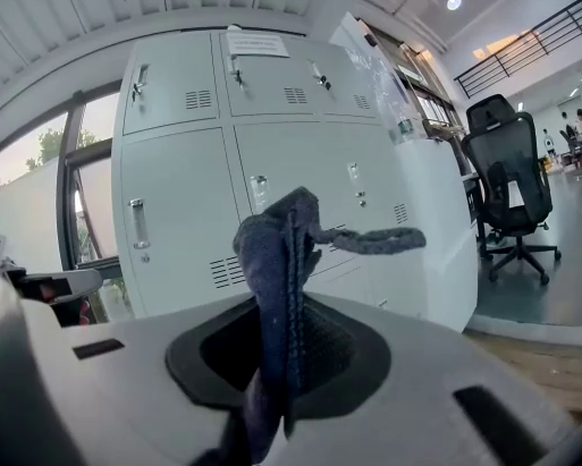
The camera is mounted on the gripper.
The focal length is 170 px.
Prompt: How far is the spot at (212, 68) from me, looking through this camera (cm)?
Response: Looking through the camera, the spot at (212, 68) is about 34.2 centimeters away.

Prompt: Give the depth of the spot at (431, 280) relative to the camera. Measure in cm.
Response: The distance between the lens and the spot at (431, 280) is 62.1 centimeters.

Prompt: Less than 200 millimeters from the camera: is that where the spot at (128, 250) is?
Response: No.

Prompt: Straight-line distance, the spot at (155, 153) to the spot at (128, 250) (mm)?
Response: distance from the spot at (155, 153) to the spot at (128, 250) is roughly 231 millimeters

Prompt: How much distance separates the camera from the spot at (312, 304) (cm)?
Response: From the viewpoint of this photo, the spot at (312, 304) is 8.9 centimeters away.

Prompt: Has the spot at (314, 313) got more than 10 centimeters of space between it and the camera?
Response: No.

